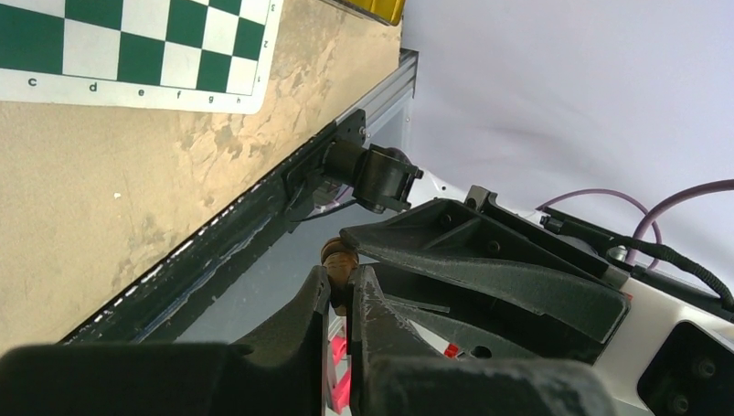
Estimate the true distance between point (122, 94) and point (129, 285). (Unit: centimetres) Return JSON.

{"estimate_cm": 19.3}

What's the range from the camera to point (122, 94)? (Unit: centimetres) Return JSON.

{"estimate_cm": 31.1}

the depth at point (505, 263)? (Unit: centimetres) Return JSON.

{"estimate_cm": 17.2}

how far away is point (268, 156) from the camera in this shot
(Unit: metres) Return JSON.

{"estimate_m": 0.505}

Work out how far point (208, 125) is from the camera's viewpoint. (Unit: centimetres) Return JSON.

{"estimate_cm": 40.0}

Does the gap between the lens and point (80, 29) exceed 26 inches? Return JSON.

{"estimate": false}

